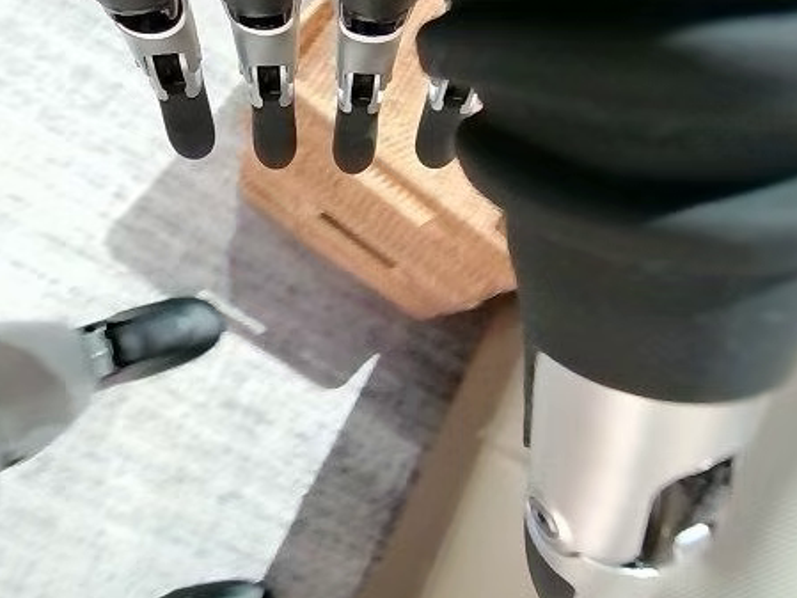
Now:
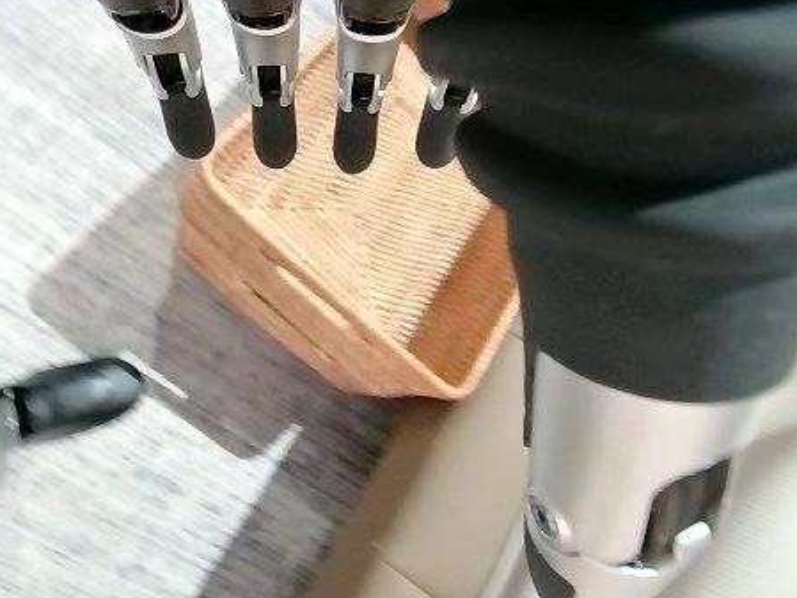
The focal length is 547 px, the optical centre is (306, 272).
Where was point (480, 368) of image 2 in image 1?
hidden
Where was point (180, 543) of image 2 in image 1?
[273, 471]
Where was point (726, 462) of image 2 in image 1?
on the gripper
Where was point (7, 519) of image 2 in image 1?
[107, 451]
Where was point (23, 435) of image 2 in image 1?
[117, 368]
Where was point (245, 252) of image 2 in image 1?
[319, 159]
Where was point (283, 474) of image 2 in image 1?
[367, 402]
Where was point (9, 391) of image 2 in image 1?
[102, 325]
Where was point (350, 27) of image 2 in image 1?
on the gripper
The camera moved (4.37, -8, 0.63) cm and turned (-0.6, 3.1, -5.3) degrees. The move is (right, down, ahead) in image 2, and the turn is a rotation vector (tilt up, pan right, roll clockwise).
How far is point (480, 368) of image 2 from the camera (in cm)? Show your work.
Same point in image 1: hidden, so can't triangulate
Depth ~ 43.4 cm
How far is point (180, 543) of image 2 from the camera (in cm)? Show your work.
Same point in image 1: (273, 471)
Lens distortion: small
With the camera's turn undone = (273, 471) rotated by (0.6, -3.1, 5.3) degrees = (225, 460)
Parallax in y = 460 - 543 = -83 px
Pixels from centre = 460 - 272 = 188 px
Depth = (focal length * move down - pixels from centre * move ahead) / parallax = (547 * (-8) - 188 * 0.63) / (-83) = (-4376 - 118.44) / (-83) = -4494.44 / (-83) = 54.1 cm
